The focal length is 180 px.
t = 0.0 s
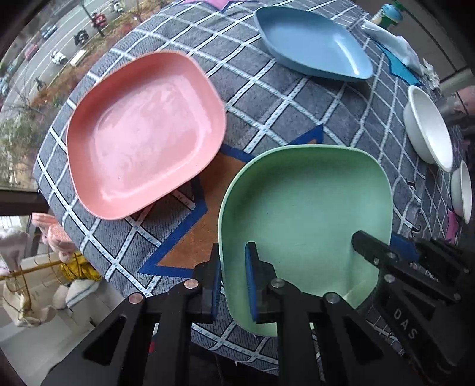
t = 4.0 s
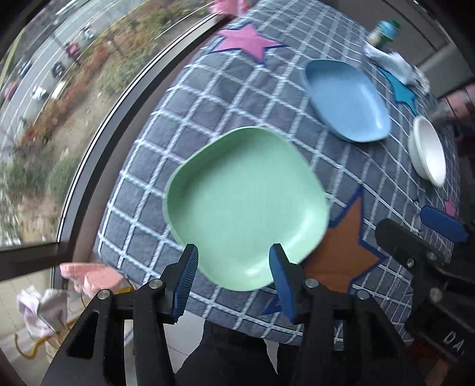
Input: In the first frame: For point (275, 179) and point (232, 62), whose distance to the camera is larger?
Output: Point (232, 62)
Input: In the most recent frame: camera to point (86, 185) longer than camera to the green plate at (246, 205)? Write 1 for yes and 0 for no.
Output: 1
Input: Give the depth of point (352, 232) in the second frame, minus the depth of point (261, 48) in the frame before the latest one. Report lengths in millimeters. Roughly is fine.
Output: 48 millimeters
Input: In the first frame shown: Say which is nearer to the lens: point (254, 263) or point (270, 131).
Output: Point (254, 263)
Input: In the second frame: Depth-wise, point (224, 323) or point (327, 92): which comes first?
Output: Point (224, 323)
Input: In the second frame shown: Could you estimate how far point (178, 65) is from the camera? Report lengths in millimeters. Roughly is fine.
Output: Approximately 606 millimeters
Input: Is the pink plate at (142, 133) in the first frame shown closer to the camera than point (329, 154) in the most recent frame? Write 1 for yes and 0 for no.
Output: 1
